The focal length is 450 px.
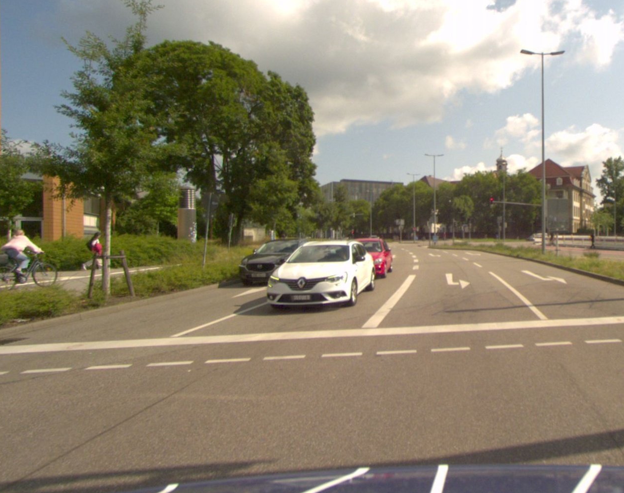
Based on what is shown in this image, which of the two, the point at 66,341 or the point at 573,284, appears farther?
the point at 573,284

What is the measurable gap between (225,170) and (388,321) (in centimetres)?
3653

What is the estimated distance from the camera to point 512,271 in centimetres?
1732

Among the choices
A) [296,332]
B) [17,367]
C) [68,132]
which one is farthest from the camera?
[68,132]

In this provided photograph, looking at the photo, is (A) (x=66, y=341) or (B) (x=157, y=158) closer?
(A) (x=66, y=341)

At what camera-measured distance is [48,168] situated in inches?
466

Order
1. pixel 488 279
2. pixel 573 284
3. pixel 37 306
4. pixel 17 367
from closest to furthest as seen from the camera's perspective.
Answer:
1. pixel 17 367
2. pixel 37 306
3. pixel 573 284
4. pixel 488 279

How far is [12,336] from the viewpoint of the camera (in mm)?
9647

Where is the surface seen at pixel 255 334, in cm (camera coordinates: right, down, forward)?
(-83, 154, 853)

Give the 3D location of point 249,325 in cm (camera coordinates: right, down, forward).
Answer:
(-103, 152, 953)

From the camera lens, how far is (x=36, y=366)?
7.55m

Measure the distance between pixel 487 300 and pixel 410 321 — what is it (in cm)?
317

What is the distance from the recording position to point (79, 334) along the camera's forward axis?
1003cm

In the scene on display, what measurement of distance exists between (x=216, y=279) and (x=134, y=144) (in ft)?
18.2

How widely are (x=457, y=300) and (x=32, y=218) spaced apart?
2653cm

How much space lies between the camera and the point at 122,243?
25.3 m

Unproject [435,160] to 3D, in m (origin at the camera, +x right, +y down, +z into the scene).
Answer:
(16.71, -11.55, 58.29)

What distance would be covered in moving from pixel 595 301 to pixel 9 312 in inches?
449

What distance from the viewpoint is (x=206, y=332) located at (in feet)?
29.5

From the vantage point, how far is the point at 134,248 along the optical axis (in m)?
25.0

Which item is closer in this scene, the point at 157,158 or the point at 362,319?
the point at 362,319

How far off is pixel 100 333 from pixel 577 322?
8.80 metres

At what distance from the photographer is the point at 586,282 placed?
40.3ft
